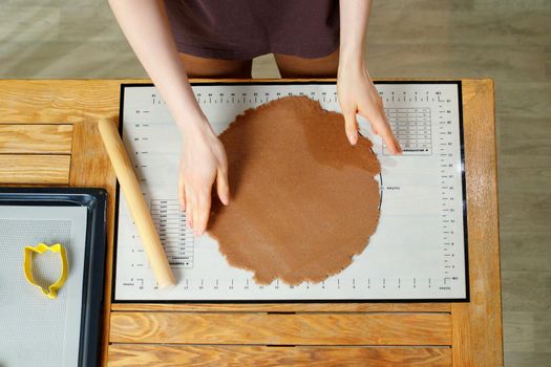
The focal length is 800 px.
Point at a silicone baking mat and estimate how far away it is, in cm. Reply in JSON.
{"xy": [390, 251], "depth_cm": 138.7}
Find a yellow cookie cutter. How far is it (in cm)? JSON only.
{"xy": [29, 266], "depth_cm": 138.9}
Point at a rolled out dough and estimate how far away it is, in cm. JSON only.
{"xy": [296, 193], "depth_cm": 139.1}
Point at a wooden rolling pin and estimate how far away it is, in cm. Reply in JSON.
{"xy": [136, 203], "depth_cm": 137.5}
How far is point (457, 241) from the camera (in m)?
1.391
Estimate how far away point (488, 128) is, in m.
1.415
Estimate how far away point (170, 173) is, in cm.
141.4
